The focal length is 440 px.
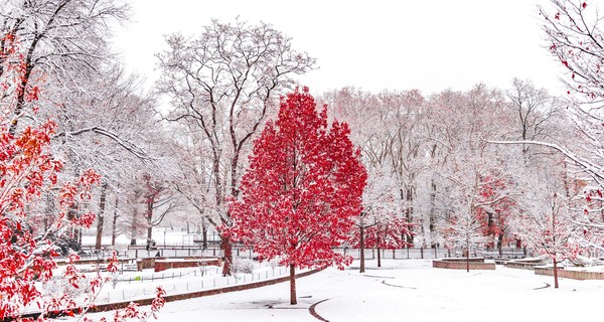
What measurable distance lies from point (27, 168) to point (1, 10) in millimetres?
9755

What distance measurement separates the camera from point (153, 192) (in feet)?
159

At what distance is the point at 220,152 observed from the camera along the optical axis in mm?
28375

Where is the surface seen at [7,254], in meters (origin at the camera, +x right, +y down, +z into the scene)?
(-3.64, 1.15, 5.49)

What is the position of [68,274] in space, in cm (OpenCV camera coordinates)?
(-315, 153, 601)

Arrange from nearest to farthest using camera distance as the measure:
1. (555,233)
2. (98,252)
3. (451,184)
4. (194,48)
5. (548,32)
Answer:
(548,32), (555,233), (194,48), (98,252), (451,184)

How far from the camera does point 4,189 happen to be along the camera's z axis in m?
5.03

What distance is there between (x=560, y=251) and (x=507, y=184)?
23.3 metres

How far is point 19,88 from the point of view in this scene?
603cm

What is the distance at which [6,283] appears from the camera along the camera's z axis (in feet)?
16.9

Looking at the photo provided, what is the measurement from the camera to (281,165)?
17891 mm

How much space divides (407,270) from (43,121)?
28835mm

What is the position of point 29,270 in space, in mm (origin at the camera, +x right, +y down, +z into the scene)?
(-3267, 1311, 5332)

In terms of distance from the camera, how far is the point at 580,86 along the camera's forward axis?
5.99m

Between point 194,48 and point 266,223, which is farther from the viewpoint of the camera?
point 194,48

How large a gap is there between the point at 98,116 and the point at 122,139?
7.97 feet

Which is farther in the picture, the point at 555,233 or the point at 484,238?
the point at 484,238

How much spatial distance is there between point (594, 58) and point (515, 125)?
48.6 metres

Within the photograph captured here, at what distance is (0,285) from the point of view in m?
4.98

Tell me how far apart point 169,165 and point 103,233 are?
40.3 metres

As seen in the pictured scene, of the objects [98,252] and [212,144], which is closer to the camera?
[212,144]

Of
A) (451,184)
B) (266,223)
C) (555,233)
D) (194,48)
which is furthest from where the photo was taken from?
(451,184)

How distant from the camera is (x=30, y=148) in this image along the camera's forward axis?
193 inches
